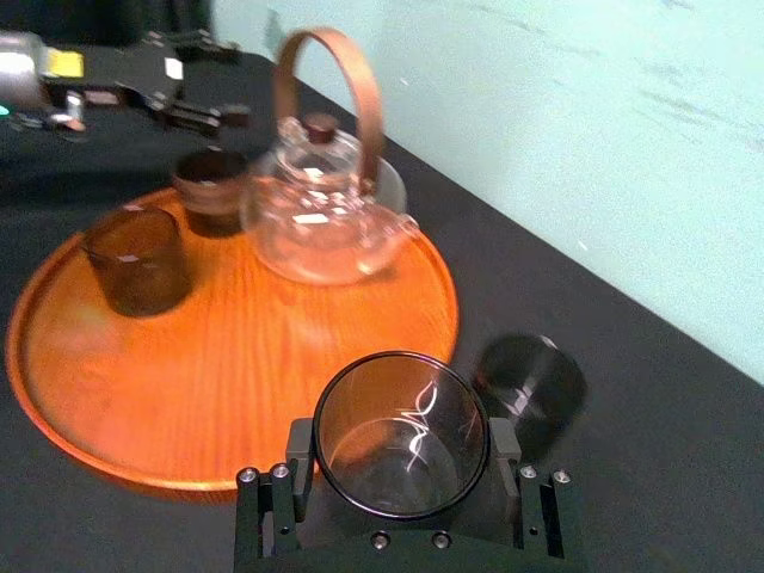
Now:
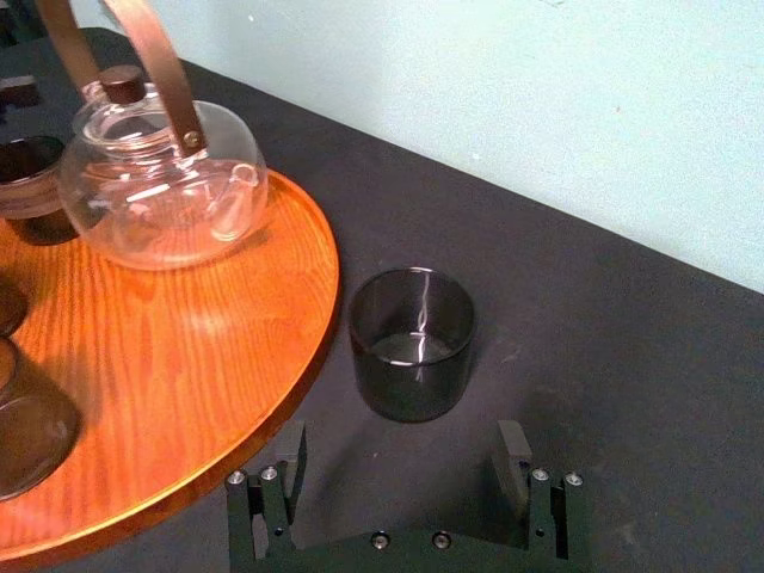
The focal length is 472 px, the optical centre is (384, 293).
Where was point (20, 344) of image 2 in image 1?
[181, 317]
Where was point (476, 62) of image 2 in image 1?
[611, 169]
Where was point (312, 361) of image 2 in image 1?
hidden
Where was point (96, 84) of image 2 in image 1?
[295, 122]
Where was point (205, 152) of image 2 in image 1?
[373, 198]
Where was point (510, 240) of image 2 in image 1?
[608, 330]
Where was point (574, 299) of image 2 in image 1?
[663, 397]
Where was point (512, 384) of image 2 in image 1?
[598, 459]
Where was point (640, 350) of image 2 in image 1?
[722, 459]
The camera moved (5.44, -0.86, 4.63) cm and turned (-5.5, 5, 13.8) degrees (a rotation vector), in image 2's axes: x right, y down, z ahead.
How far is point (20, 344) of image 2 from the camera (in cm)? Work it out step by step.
Same point in image 1: (181, 317)
Lens distortion: small
Without the rotation = (181, 317) rotated by (5.5, -5, -13.8) degrees = (139, 327)
Shift in x = 139 − 20 = 119 px
Pixels from centre = 139 − 384 = -245 px
Depth = (focal length × move right − pixels from centre × move ahead) ÷ shift = (472 × 5.44 − (-245) × 4.63) ÷ 119 = (2567.68 − (-1134.35)) ÷ 119 = 3702.03 ÷ 119 = 31.1 cm
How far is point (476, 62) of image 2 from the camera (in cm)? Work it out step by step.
Same point in image 1: (611, 169)
Lens distortion: small
Without the rotation = (611, 169) rotated by (5.5, -5, -13.8) degrees = (529, 78)
Shift in x = 529 − 476 = 53 px
Pixels from centre = 529 − 384 = 145 px
Depth = (focal length × move right − pixels from centre × move ahead) ÷ shift = (472 × 5.44 − 145 × 4.63) ÷ 53 = (2567.68 − 671.35) ÷ 53 = 1896.33 ÷ 53 = 35.8 cm
